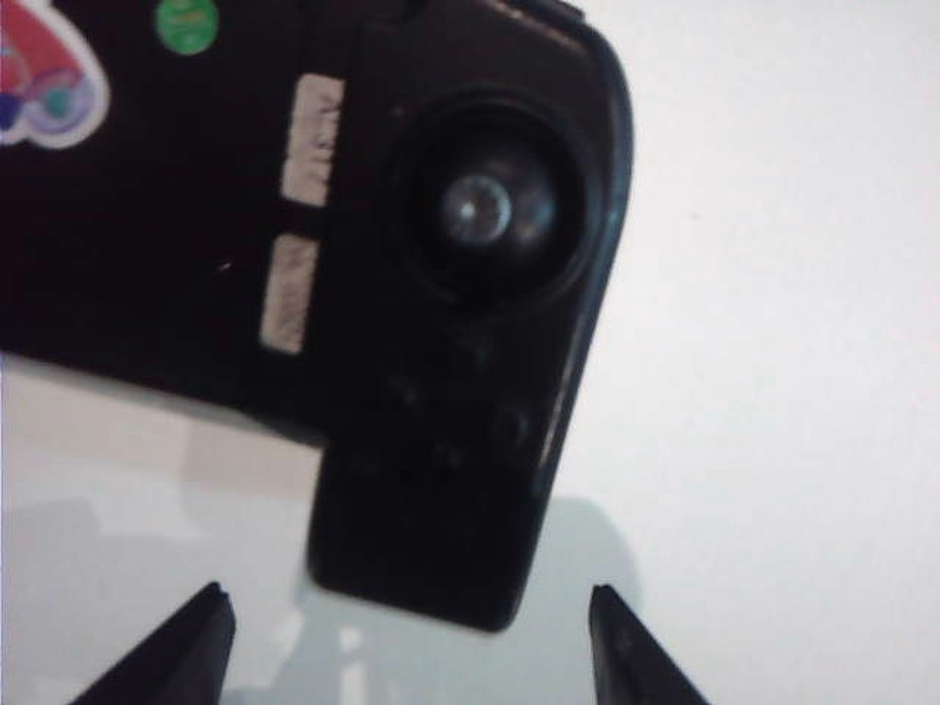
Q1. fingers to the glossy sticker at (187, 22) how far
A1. The gap from the gripper tips to the glossy sticker at (187, 22) is around 100 millimetres.

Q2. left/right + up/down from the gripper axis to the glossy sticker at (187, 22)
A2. Aligning the claw with the glossy sticker at (187, 22) in the end effector's frame takes 40 millimetres left and 70 millimetres up.

